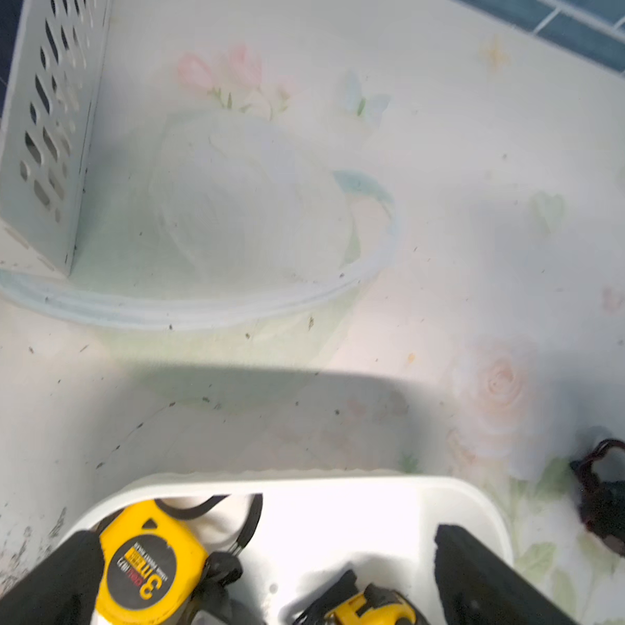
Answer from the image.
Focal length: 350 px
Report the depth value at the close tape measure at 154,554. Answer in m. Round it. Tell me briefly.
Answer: 0.19 metres, roughly.
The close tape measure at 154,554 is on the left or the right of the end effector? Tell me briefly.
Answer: Left, no doubt.
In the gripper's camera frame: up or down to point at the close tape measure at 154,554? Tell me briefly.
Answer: Direction: down.
